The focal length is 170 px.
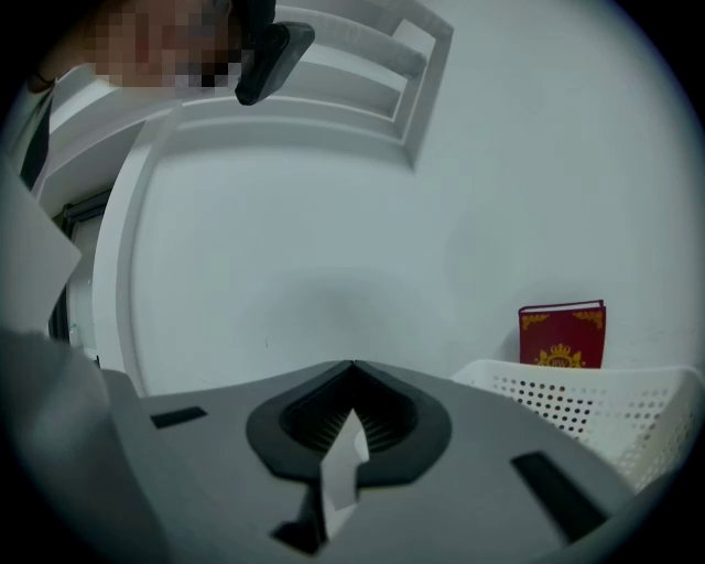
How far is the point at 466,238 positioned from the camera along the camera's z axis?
0.43 m

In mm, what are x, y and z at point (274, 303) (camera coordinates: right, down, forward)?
(-177, 49, 348)

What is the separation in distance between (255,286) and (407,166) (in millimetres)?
671

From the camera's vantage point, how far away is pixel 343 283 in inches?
16.15

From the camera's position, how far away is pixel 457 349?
49.0cm

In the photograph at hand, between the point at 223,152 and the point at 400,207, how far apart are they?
1.893 feet

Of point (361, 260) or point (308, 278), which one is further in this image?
point (361, 260)

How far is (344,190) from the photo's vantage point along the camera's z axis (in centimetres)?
45.0

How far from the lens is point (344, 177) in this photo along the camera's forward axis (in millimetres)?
457

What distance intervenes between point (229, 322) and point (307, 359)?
19.4cm

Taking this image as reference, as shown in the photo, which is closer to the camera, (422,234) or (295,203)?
(295,203)

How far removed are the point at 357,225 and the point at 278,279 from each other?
0.829 feet

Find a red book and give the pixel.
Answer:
[564,335]

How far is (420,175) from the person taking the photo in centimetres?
54.5

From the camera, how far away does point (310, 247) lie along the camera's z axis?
0.39 m

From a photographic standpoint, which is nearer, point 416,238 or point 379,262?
point 379,262

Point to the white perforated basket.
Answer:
[600, 403]

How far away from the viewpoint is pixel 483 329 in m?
0.41

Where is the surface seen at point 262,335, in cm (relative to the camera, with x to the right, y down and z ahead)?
(-20.1, 11.8, 32.9)
